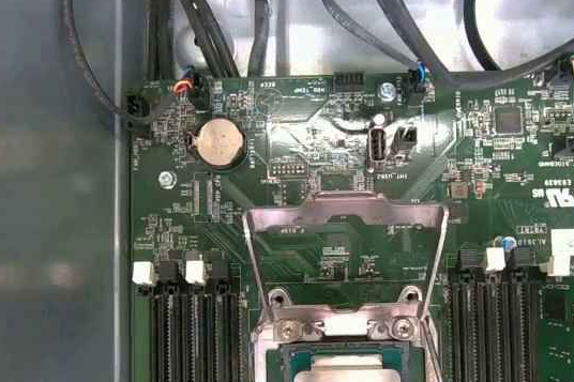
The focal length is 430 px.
What displacement of the green board at (x=493, y=156), in camera-frame left/right, up/down and forward/back, would make it coincide with the chip at (x=507, y=117)? 0.6 centimeters to the right, 1.7 centimeters up, 0.1 centimeters forward
Is the chip too wide to fit between the fingers when they open to 2.3 centimeters? Answer yes or no. No
